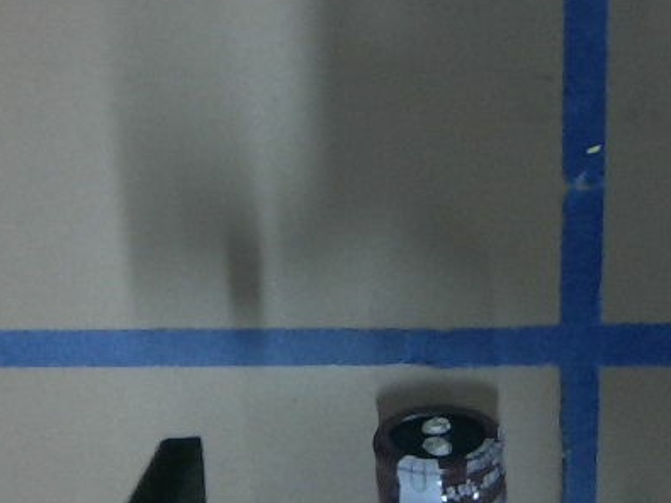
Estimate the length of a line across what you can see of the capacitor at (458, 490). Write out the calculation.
Real size ≈ 3.0 cm
Endpoints: (380, 495), (505, 488)
Size in pixels = √((505 - 380)² + (495 - 488)²) = 125 px
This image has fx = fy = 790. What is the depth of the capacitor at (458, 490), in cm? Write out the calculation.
Depth = focal length × real size / size in pixels = 790 × 3.0 / 125 = 19.0 cm
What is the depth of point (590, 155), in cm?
18.7
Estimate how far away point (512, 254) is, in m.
0.192
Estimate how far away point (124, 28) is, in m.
0.189
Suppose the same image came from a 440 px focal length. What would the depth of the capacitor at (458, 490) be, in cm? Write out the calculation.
Depth = focal length × real size / size in pixels = 440 × 3.0 / 125 = 10.6 cm
